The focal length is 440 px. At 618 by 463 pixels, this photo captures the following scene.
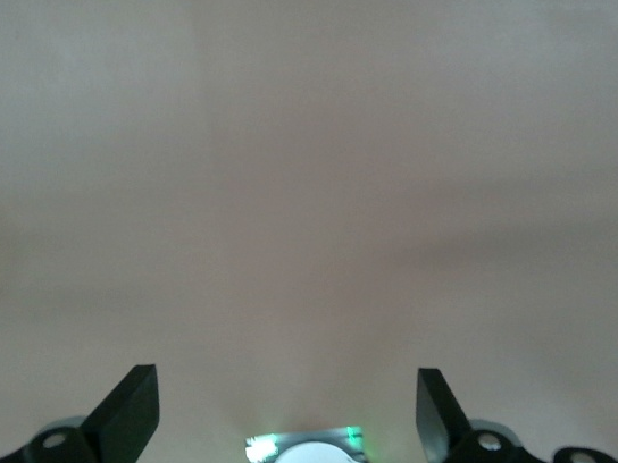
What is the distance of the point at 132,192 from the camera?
2.032 ft

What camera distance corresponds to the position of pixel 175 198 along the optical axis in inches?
24.50

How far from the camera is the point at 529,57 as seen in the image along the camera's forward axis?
22.64 inches

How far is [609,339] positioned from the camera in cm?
70.6

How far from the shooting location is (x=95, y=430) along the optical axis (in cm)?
11.6

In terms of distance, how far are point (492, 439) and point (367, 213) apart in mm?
537

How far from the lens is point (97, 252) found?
2.113ft

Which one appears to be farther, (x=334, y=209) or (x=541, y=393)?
(x=541, y=393)

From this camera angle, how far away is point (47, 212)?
62.5 cm

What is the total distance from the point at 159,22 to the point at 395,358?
59.4 centimetres

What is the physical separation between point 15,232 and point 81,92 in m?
0.225

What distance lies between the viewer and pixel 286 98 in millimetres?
584

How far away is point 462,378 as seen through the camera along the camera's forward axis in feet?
2.363

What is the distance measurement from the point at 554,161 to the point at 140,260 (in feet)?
2.029

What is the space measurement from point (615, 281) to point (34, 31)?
904mm

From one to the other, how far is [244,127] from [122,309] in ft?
1.090

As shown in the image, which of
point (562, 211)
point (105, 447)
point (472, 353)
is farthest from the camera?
point (472, 353)

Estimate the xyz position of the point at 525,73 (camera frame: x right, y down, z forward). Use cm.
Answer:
(29.5, -21.6, 58.1)

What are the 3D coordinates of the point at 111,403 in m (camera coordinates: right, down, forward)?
(-0.055, 0.048, 0.124)

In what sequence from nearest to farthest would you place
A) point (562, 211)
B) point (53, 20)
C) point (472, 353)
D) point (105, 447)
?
point (105, 447)
point (53, 20)
point (562, 211)
point (472, 353)

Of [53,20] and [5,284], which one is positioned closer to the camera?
[53,20]

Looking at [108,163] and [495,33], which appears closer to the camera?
[495,33]

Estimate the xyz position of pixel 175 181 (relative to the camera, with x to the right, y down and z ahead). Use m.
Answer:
(-0.186, -0.071, 0.615)
